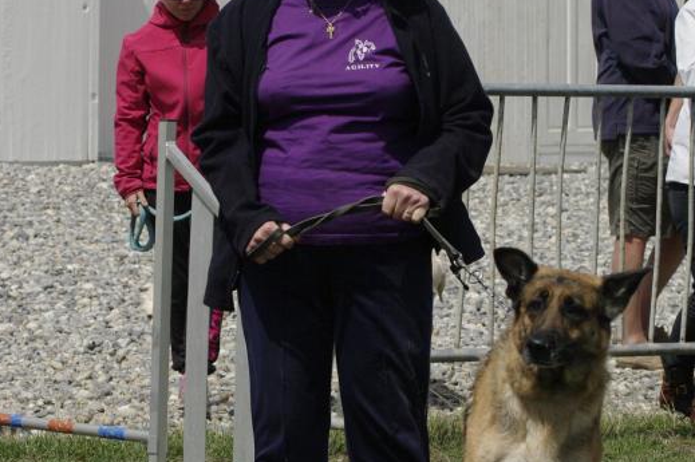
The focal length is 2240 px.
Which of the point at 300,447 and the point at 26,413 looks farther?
the point at 26,413

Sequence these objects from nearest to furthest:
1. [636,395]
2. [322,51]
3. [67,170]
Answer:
[322,51]
[636,395]
[67,170]

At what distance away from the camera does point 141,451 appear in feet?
29.5

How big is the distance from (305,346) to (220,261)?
1.04 feet

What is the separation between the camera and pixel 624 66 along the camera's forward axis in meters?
10.3

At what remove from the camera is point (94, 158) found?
69.0 ft

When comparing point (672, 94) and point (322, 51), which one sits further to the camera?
point (672, 94)

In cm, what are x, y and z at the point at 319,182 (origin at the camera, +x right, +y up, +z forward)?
(-7, 12, 562)

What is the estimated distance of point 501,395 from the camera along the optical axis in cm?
569

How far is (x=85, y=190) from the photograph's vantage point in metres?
18.9

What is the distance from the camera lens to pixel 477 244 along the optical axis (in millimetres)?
5855

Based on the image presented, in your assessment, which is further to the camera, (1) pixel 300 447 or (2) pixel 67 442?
(2) pixel 67 442

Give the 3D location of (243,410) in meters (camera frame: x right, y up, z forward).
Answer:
(-0.31, -0.53, 6.62)

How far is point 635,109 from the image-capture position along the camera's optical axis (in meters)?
10.2

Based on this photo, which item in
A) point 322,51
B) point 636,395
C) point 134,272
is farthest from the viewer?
point 134,272

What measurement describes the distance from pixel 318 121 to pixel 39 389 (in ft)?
17.6

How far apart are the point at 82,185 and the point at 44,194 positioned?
737mm

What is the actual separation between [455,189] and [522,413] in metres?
0.59

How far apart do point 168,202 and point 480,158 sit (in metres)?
1.47

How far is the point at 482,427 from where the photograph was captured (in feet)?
18.7

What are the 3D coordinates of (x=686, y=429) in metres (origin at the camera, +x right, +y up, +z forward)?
(1.46, -0.85, 9.64)

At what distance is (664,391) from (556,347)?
4682mm

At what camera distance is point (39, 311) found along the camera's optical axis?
1311 centimetres
